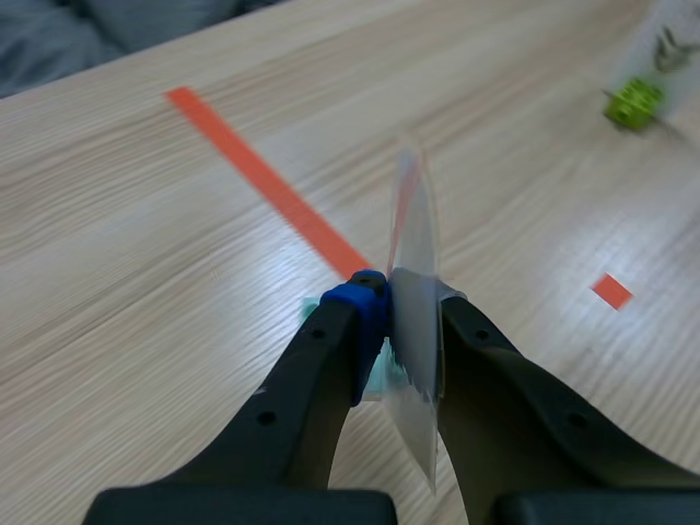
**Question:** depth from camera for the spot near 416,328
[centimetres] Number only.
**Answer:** 10.6

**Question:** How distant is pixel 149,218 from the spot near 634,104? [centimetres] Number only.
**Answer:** 37.0

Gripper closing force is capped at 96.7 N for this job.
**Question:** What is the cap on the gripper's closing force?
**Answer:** The gripper's closing force is capped at 96.7 N.

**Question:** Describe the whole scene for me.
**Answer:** A dark two-fingered gripper holds a thin, flat, pale item edge-on above a table with a light wood grain. Strips of tape mark the tabletop, and a small bright object sits near the upper right corner. Some grey fabric is visible past the table's edge at the upper left.

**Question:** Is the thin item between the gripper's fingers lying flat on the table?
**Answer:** No, it's held upright, edge-on to the camera.

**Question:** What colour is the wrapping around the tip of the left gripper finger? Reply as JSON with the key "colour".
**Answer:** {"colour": "blue"}

